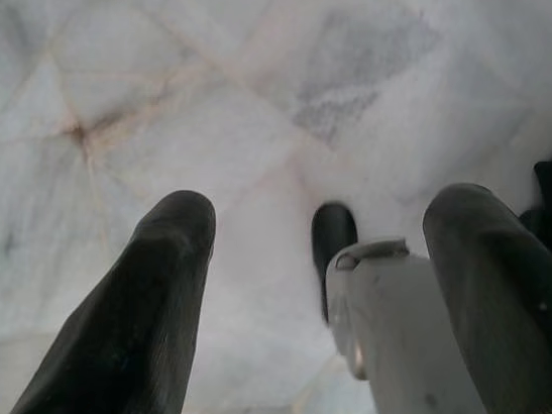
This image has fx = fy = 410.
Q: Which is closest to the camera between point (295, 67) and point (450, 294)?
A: point (450, 294)
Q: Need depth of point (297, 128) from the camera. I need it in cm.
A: 62.4
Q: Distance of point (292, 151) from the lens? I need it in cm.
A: 62.6
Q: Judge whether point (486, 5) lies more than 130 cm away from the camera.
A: nope
